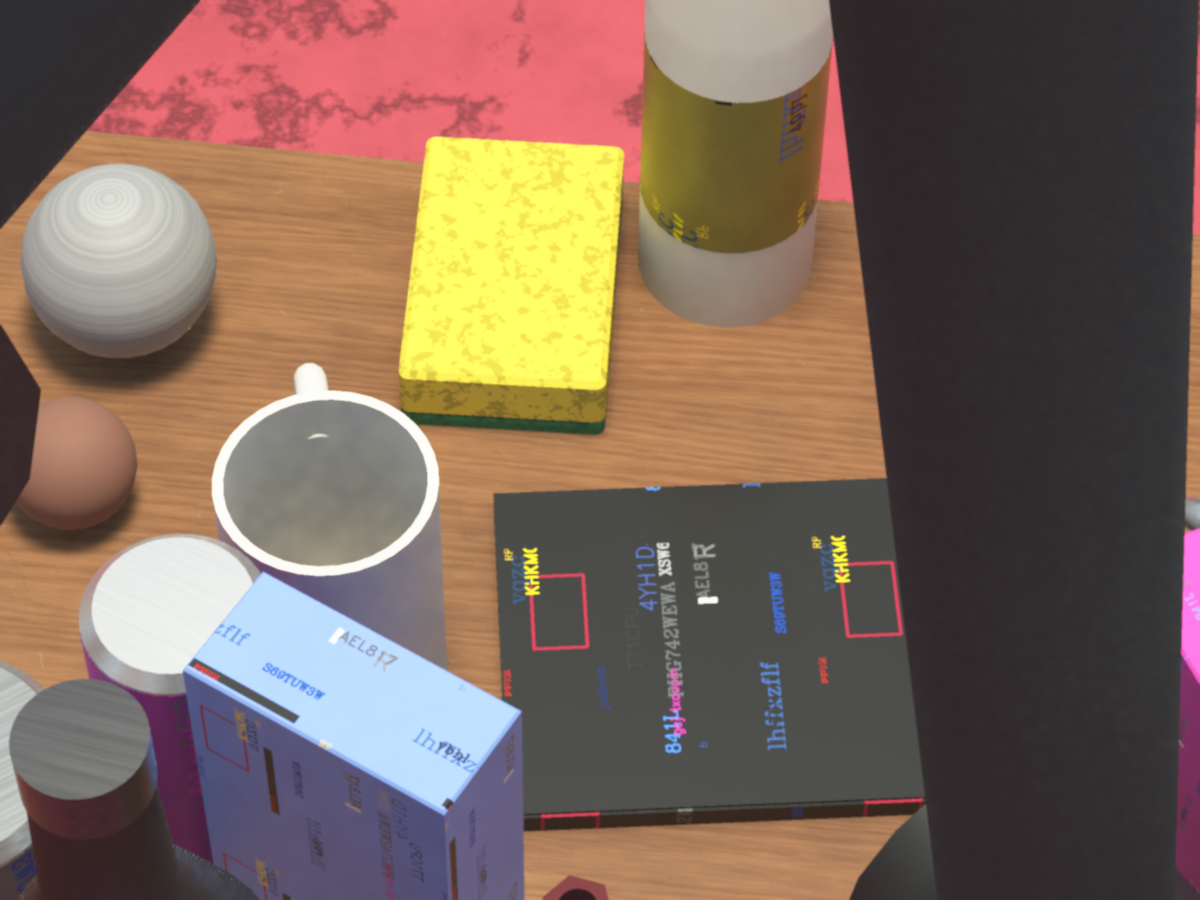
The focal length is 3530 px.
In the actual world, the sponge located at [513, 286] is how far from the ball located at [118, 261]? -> ~13.1 cm
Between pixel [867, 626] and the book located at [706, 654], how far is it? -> ~5.2 cm
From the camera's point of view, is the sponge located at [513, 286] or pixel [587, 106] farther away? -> pixel [587, 106]
